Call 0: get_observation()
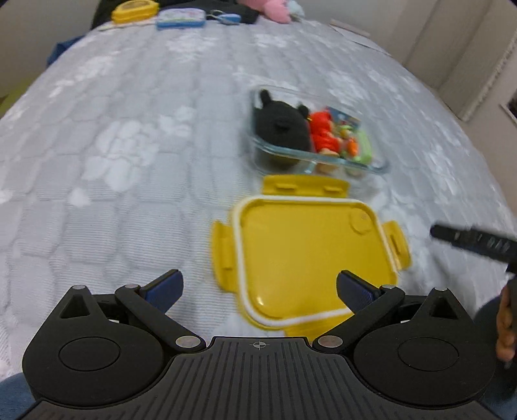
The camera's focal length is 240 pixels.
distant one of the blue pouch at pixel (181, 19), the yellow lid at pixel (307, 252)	the blue pouch
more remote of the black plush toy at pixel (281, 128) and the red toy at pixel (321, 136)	the red toy
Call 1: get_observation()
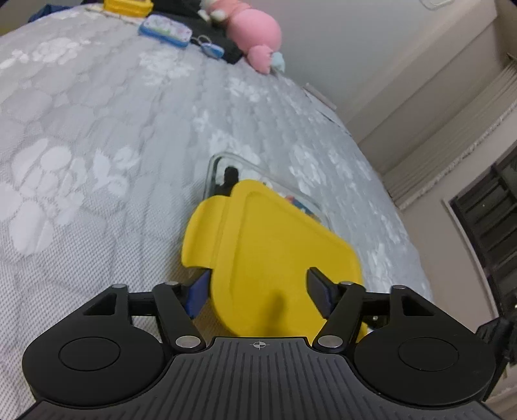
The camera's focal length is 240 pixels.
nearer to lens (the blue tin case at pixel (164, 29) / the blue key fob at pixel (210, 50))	the blue tin case
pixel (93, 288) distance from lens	15 cm
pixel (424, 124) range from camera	150 cm
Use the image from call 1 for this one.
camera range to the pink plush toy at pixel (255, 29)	77 cm
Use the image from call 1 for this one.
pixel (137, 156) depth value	25 cm
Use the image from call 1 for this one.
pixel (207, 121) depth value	39 cm
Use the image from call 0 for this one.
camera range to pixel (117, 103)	31 cm
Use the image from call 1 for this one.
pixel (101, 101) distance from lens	26 cm
